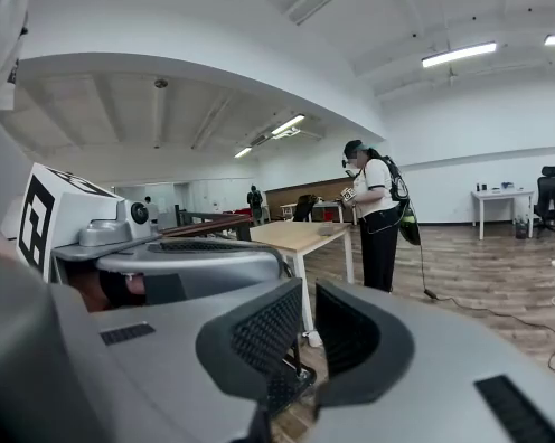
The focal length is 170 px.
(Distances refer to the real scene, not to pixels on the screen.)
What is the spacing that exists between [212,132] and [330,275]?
515.8cm

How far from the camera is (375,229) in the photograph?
3.935 feet

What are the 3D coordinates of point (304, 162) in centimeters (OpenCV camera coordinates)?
(91.7, -201.8, 547.5)

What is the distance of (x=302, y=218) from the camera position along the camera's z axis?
10.795ft

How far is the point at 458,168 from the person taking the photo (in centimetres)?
214.6

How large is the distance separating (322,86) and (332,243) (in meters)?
2.871

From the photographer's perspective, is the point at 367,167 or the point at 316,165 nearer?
the point at 367,167

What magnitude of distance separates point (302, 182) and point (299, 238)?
184.88 inches

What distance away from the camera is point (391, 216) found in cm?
114.1

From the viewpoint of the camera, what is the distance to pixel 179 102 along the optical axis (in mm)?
3151

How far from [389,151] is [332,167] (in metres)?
1.796

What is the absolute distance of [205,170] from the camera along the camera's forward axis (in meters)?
5.938

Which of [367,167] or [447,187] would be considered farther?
[447,187]

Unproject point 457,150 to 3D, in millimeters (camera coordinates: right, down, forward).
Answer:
(3593, -1331, 2029)

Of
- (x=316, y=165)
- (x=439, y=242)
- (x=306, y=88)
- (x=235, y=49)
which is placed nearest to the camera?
(x=235, y=49)

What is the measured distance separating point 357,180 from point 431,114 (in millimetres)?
3285

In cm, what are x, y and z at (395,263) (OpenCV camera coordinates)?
(161.2, 64.0, 199.3)

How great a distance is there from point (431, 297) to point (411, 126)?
3.581 meters

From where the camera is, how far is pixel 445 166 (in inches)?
92.39

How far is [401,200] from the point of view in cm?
115.5

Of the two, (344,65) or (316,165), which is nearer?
(344,65)

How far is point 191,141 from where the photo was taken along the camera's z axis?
17.925ft

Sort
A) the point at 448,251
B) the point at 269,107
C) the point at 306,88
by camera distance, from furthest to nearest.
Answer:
1. the point at 269,107
2. the point at 448,251
3. the point at 306,88
